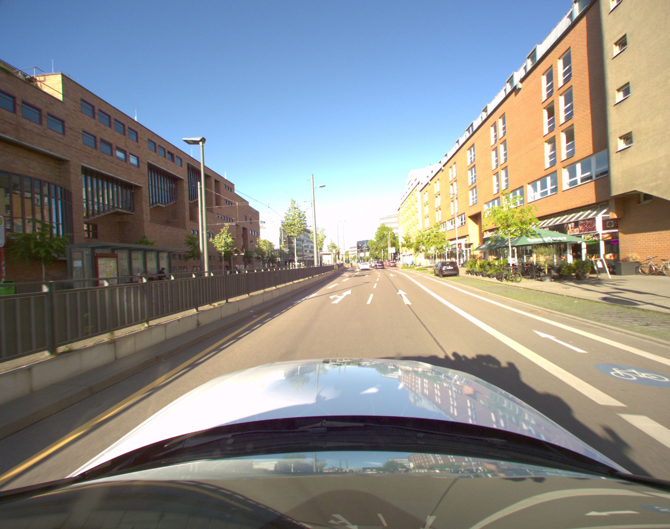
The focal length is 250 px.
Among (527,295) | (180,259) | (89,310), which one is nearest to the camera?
(89,310)

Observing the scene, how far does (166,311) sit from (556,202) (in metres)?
26.3

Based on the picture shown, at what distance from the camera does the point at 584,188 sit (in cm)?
1755

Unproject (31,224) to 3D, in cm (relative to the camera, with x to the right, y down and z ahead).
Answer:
(-2476, -309, 2013)

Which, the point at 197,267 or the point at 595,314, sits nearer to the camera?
the point at 595,314

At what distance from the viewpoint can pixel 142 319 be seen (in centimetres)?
458

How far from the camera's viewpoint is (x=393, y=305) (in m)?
9.59

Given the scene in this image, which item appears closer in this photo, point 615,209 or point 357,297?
point 357,297

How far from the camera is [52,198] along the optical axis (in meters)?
22.5

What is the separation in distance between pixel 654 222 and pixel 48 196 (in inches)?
1750

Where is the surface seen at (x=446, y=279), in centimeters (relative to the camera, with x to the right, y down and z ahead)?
(957, 143, 2240)

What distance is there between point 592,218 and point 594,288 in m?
8.82

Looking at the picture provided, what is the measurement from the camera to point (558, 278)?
15427 millimetres

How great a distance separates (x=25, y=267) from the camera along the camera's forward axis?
22.2m

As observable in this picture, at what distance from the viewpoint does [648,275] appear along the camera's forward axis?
14.3 metres

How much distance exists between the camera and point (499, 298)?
1091 centimetres

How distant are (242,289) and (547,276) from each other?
16154 mm

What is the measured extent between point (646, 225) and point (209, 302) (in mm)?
22842

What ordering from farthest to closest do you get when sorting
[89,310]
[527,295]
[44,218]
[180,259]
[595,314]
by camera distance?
[180,259]
[44,218]
[527,295]
[595,314]
[89,310]

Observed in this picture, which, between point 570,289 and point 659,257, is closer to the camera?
point 570,289

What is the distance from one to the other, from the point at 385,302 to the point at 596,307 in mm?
6635

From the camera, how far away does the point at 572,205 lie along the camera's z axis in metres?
18.6

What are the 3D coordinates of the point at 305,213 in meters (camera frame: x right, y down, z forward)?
(-2.56, -3.64, 18.77)
